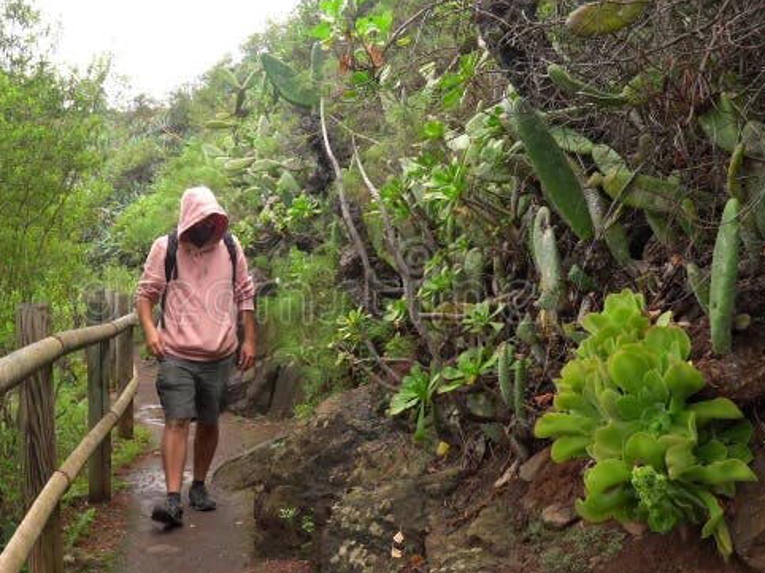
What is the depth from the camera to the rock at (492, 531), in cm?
284.8
